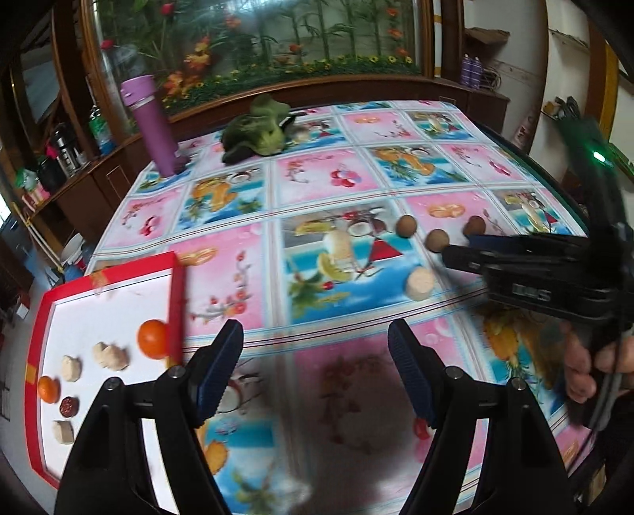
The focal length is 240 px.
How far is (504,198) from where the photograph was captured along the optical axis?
0.827ft

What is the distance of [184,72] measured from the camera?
0.776 m

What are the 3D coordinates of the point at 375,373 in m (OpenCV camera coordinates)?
(0.041, 0.077, 0.150)

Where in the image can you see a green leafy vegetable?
[257,131]

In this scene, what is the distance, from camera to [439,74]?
1.042 meters

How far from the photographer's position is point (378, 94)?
3.302 ft

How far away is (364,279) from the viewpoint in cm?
20.0

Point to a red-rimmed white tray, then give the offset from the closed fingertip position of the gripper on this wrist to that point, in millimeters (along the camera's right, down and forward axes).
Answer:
(176, 293), offset (-122, -6, 59)

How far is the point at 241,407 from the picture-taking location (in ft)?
0.465

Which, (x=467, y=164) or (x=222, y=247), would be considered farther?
(x=467, y=164)

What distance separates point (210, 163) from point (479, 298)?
44.6 centimetres

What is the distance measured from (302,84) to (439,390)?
1.240 m

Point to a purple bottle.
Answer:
(152, 122)

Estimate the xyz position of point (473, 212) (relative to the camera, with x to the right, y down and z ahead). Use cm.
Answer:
(18.8, -5.8, 23.9)

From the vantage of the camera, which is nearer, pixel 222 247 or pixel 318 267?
pixel 318 267

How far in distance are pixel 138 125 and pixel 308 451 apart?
1.674 feet

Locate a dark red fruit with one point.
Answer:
[68,406]

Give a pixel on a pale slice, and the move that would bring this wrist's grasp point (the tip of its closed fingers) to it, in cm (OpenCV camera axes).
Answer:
(419, 283), offset (8.3, -1.8, 4.7)

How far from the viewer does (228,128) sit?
0.296m

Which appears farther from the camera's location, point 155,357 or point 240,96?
point 240,96

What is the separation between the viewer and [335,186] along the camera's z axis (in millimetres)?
289

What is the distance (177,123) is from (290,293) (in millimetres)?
1210
